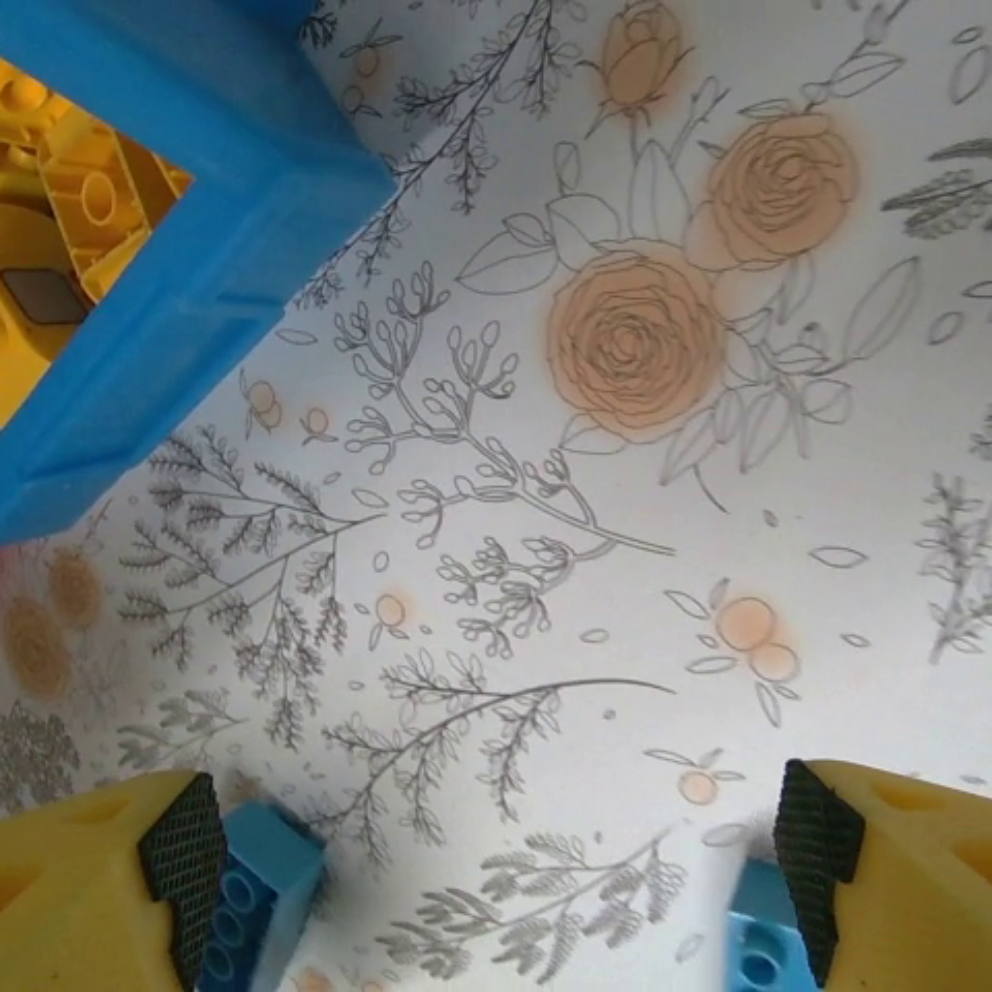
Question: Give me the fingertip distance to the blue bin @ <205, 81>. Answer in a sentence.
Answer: The blue bin @ <205, 81> sits 12.0 centimetres from the gripper's fingertips.

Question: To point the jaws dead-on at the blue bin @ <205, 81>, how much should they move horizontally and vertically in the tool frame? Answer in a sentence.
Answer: The alignment correction needed for the blue bin @ <205, 81> in the gripper's frame is 4.7 centimetres left and 7.8 centimetres up.

